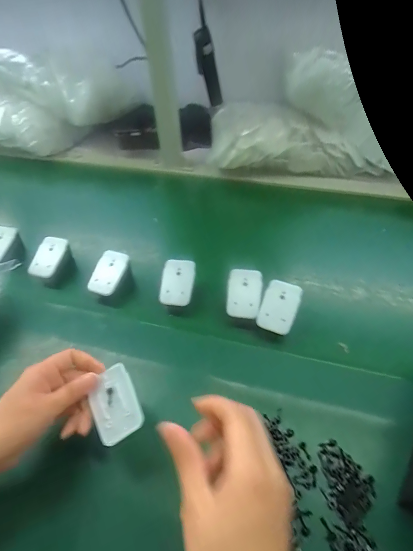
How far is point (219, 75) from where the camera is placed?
0.69m

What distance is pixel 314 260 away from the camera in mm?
760

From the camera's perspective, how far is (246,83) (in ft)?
2.40

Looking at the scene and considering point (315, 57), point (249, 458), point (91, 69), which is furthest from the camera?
point (91, 69)

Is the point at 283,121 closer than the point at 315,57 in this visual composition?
No

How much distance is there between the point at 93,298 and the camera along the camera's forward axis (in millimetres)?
447

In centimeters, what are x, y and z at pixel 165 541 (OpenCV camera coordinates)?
(-3.7, 23.8, 27.8)

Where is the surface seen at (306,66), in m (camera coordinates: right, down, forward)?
(0.166, -0.349, 0.519)

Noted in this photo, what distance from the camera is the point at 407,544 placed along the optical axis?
0.26 meters

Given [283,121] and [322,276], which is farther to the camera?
[322,276]

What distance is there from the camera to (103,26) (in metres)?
0.52

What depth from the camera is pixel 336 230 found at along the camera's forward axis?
69.5 centimetres

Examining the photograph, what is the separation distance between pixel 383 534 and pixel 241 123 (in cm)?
61.4

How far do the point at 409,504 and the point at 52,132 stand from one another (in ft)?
2.77

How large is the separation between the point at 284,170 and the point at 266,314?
35.6 cm

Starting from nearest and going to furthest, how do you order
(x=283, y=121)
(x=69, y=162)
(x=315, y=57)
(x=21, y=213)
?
(x=315, y=57) → (x=283, y=121) → (x=69, y=162) → (x=21, y=213)

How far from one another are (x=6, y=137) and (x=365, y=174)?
75.5cm

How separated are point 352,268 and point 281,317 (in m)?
0.43

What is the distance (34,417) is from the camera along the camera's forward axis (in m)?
0.26

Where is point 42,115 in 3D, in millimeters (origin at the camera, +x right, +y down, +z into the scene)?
(-341, -332, 646)

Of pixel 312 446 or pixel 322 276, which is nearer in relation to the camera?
pixel 312 446

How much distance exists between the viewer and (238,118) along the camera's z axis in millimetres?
611

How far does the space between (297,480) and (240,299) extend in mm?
203
